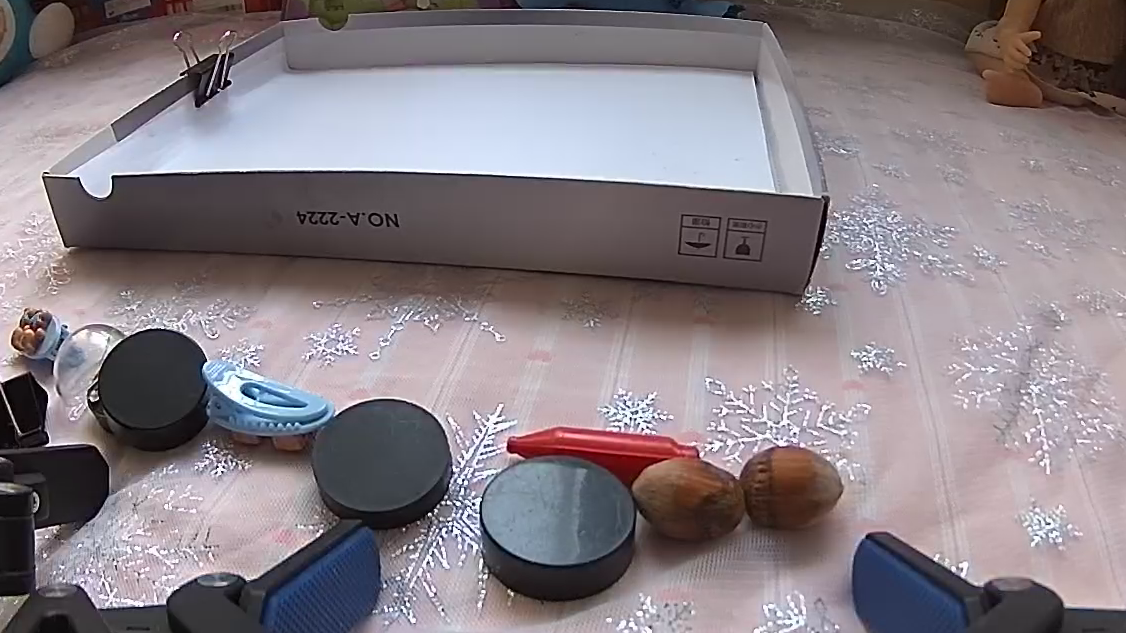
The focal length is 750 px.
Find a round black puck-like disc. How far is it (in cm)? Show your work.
Location: (555, 519)
Edge pixels: (481, 528), (634, 528)
Size in the image = 634 - 481 = 153 px
True size ≈ 3.2 cm
Depth = focal length * true size / size in the image = 750 * 3.2 / 153 = 15.7 cm
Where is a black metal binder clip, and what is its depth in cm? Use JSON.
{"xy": [5, 415], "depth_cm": 16.2}
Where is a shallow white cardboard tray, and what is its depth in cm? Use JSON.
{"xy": [621, 145], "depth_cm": 32.0}
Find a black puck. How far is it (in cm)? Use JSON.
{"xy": [149, 393], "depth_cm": 16.9}
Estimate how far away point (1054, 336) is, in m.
0.224
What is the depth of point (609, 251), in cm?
23.1
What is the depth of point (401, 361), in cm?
20.4
